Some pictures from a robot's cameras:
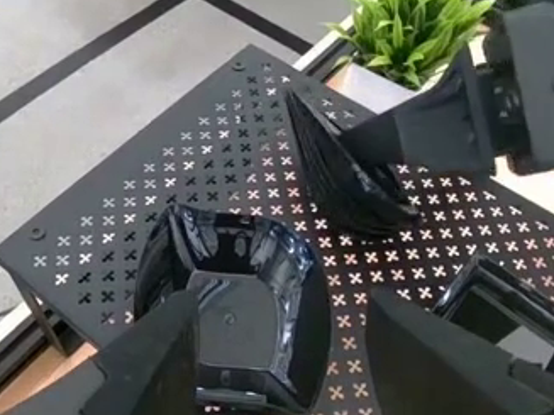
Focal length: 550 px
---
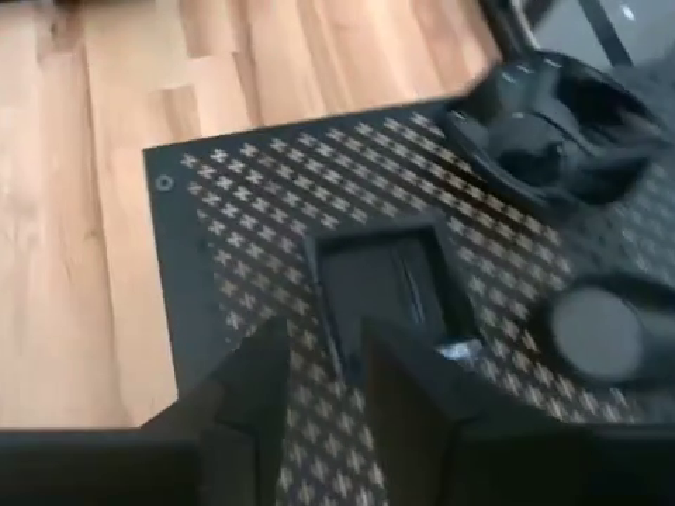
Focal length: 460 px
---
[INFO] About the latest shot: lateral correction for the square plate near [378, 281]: right
